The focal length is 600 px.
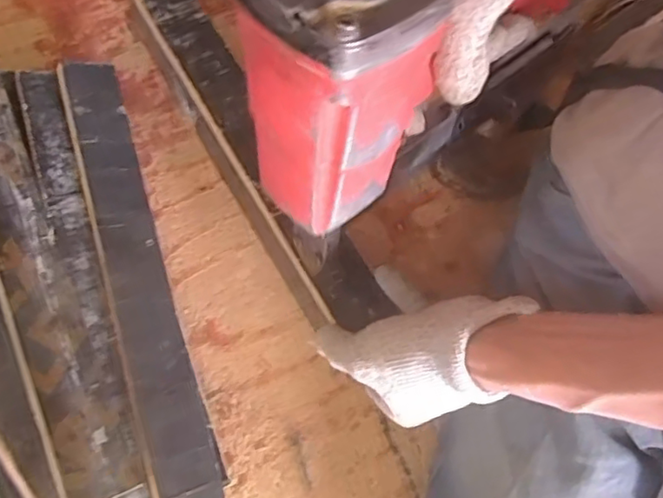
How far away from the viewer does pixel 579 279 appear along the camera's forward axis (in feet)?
1.41

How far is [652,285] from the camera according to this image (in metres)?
0.40

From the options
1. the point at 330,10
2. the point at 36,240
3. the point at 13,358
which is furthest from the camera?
the point at 36,240

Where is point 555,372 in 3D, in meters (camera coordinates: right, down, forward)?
(0.117, 0.065, 0.330)

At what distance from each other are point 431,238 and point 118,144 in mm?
280

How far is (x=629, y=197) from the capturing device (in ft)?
1.28

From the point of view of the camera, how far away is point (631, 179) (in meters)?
0.39

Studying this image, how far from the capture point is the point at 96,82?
48.8 cm

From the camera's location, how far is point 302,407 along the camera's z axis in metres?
0.49

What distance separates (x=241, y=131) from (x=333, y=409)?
23.7 cm

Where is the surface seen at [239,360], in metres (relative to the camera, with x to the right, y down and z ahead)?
(-0.076, 0.091, 0.492)

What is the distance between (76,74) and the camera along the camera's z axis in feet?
1.58

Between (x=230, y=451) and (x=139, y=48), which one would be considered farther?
(x=139, y=48)

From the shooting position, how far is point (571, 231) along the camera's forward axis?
0.44 m

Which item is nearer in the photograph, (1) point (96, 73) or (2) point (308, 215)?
(2) point (308, 215)

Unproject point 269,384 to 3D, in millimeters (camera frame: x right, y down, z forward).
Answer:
(-51, 110, 489)

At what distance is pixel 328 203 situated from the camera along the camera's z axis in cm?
31.5

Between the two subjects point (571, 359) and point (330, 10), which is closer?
point (330, 10)

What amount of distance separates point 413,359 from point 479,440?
0.11 m

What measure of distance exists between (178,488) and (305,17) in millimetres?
329

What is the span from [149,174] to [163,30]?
0.12 metres

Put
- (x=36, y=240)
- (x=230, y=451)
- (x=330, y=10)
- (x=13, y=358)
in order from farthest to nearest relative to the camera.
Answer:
(x=230, y=451) → (x=36, y=240) → (x=13, y=358) → (x=330, y=10)

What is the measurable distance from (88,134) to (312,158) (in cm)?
27.2
